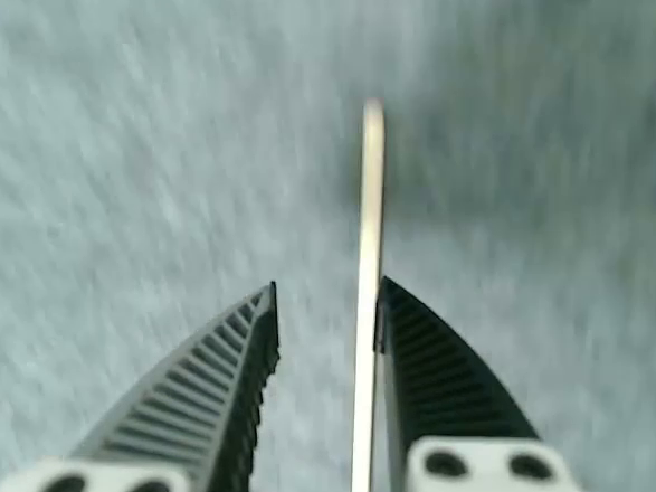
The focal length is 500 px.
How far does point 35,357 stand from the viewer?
198mm

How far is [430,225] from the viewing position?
0.151m

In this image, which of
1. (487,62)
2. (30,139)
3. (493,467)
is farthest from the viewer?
(30,139)

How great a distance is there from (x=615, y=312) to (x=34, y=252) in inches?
7.69

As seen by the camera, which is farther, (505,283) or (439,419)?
(505,283)

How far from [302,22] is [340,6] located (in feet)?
0.039

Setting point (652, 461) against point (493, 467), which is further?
point (652, 461)

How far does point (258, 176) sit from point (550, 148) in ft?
0.281

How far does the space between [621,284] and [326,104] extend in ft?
0.325

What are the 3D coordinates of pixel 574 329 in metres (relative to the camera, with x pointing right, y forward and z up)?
(0.073, 0.150, -0.025)

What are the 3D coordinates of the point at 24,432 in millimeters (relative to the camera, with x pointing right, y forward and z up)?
(-125, 209, -77)

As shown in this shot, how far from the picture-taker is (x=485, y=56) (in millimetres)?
137

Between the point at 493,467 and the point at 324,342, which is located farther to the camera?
the point at 324,342

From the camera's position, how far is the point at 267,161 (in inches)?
6.19

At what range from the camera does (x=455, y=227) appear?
15.0cm

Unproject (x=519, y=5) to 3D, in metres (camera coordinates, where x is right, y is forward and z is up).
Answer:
(0.050, 0.132, 0.063)

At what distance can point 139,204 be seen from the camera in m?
0.172

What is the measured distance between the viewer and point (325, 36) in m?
0.144

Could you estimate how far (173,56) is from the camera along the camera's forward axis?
15.6 centimetres

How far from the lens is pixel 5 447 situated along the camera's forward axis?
0.703ft

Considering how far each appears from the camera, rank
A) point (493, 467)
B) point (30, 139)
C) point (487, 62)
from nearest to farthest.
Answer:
point (493, 467) → point (487, 62) → point (30, 139)

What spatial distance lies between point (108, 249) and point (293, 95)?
0.086 m
